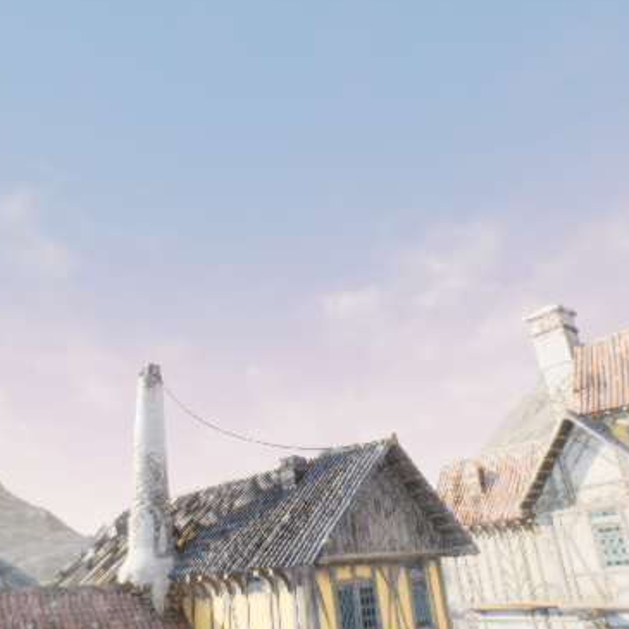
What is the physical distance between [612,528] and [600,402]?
13.1ft

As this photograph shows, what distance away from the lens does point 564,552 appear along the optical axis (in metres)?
18.1

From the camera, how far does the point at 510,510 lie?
20609mm

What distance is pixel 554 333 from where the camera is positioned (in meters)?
22.5

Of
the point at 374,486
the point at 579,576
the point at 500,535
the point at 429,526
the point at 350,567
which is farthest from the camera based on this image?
the point at 500,535

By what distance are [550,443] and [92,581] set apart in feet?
51.6

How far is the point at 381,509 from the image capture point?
14113 mm

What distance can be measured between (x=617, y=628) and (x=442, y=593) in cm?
599

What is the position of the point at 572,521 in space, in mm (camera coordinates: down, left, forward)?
(6902, -8305, 18168)

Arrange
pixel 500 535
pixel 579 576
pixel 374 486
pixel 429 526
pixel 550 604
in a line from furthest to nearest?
1. pixel 500 535
2. pixel 550 604
3. pixel 579 576
4. pixel 429 526
5. pixel 374 486

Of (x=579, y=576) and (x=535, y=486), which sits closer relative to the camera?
(x=579, y=576)

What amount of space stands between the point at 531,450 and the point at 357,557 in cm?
1265

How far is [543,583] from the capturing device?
19.3 m

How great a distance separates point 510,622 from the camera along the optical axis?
20.3 metres

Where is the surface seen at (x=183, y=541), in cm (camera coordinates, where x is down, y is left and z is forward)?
(683, 389, 1532)

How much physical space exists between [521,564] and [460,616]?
1490 inches

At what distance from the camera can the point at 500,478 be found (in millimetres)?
22622

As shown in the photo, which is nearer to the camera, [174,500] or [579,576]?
[579,576]

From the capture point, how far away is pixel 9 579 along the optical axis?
726 inches

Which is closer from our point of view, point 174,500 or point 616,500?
point 616,500

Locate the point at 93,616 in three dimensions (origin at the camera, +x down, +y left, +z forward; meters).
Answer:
(7.39, 5.35, 12.14)

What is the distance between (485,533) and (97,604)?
14.8 m

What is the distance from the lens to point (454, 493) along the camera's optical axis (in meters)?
23.5
